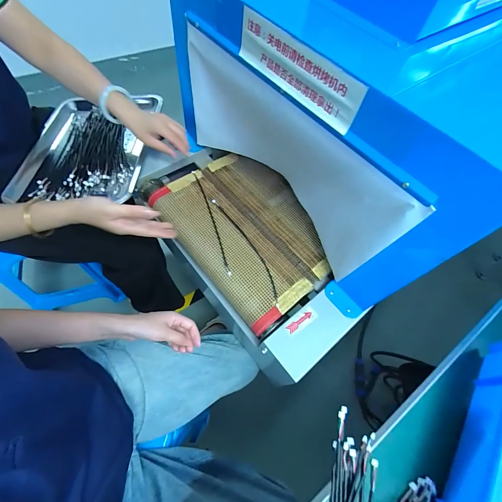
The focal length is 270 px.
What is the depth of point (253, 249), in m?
0.564
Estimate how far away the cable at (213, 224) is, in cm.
59.9
